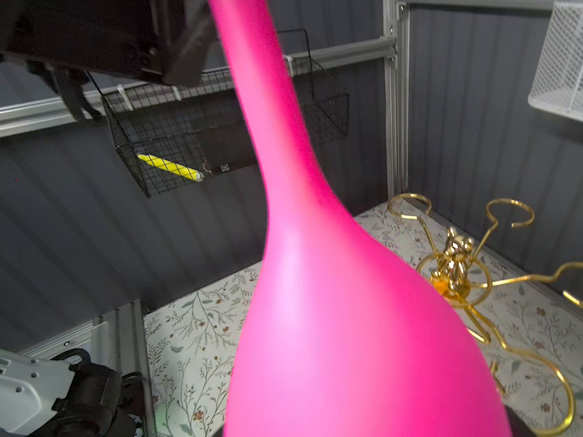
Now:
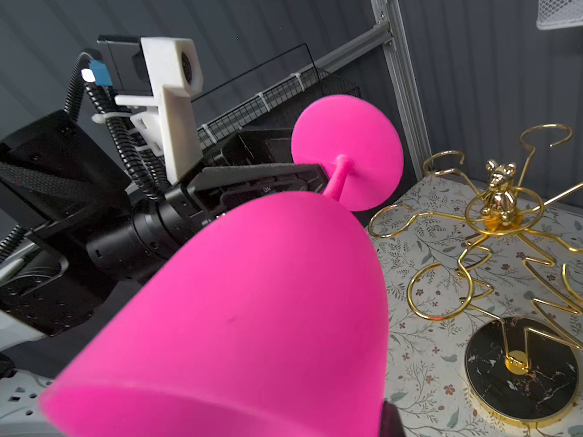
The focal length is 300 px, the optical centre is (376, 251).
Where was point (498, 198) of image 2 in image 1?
[451, 266]
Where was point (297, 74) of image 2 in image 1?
[289, 57]
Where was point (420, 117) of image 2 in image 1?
[405, 139]
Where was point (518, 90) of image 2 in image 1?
[499, 147]
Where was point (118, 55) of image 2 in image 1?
moved
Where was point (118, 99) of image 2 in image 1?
moved
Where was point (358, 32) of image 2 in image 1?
[363, 37]
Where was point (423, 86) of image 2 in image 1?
[414, 111]
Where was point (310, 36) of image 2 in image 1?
[312, 23]
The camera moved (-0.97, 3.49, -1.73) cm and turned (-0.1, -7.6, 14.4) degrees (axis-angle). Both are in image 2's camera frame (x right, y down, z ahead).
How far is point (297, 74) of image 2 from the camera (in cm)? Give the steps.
In image 1: (289, 57)
Lens distortion: small, but non-square pixels can throw off triangulation
Estimated depth ≈ 63.4 cm
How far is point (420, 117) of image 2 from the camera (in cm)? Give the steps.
In image 1: (405, 139)
Lens distortion: small, but non-square pixels can throw off triangulation
Estimated depth ≈ 86.5 cm
